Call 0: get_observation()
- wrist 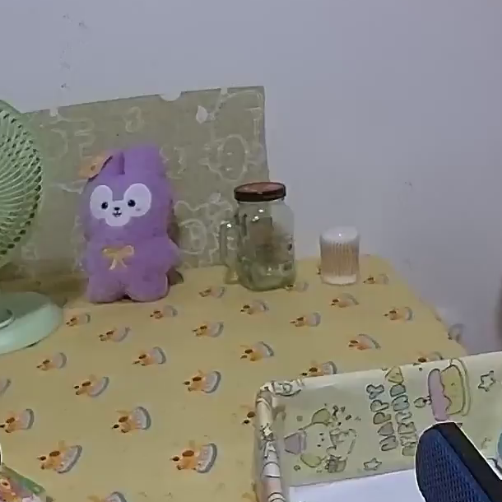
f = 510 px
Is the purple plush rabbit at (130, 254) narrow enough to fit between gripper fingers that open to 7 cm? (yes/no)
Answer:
No
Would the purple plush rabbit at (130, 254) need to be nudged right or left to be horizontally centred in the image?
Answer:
right
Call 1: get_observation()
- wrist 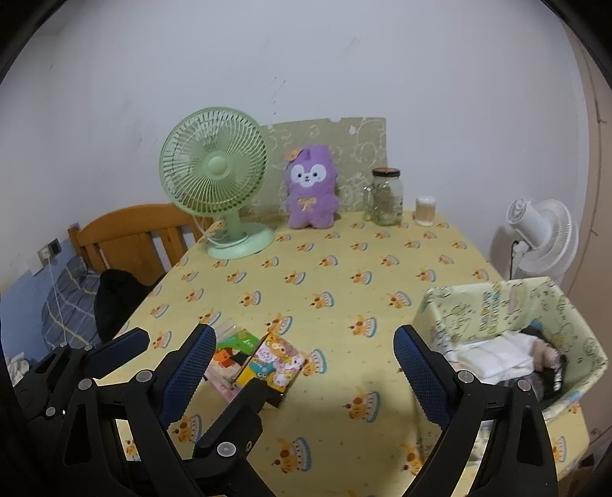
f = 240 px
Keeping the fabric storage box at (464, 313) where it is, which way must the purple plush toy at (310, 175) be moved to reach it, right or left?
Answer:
right
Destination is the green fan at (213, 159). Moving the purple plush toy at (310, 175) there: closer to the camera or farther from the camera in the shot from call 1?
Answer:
closer
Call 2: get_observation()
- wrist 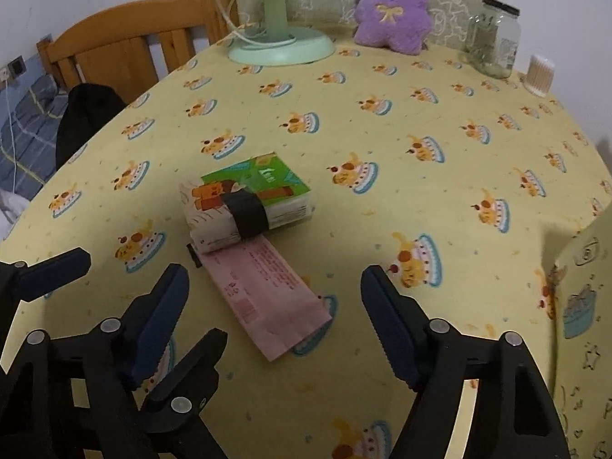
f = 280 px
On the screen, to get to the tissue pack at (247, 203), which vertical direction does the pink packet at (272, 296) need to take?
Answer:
up
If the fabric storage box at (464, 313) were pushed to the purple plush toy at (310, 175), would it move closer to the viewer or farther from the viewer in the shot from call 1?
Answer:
farther
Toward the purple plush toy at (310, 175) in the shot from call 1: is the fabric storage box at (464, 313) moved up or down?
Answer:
up
